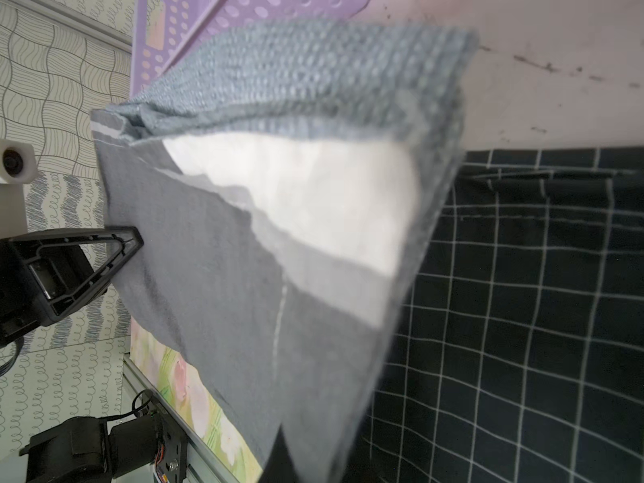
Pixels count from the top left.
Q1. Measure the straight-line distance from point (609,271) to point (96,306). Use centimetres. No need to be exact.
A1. About 83 centimeters, straight-line.

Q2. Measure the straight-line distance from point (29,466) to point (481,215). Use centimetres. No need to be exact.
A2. About 54 centimeters, straight-line.

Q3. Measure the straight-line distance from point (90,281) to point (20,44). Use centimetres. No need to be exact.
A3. About 65 centimeters, straight-line.

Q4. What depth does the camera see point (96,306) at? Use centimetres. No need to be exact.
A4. Around 62 centimeters.

